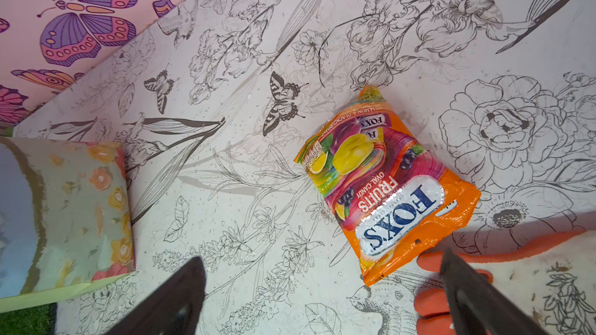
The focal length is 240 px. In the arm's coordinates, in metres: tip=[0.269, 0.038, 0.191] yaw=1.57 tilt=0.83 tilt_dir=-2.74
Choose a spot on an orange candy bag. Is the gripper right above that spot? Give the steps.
Orange candy bag: pixel (398, 201)
Where the gripper would land: (382, 233)
Error right in the picture: about 0.018 m
Error up in the picture: about 0.026 m
Picture right, in the arm's axes = (cos(yaw), sin(yaw)) = (cos(1.57), sin(1.57)) = (0.001, 1.000)
Picture up, in the arm's axes = (-sin(yaw), cos(yaw)) = (-1.000, 0.001)
Move = error right * picture right + error up * picture up = 0.018 * (0.001, 1.000) + 0.026 * (-1.000, 0.001) = (-0.026, 0.018) m
Goal = tip + move = (0.269, 0.038) + (-0.026, 0.018) = (0.243, 0.056) m
Distance to move = sqrt((-0.026)^2 + 0.018^2) = 0.032 m
Lined up (within 0.02 m)? 0.032 >= 0.02, so no
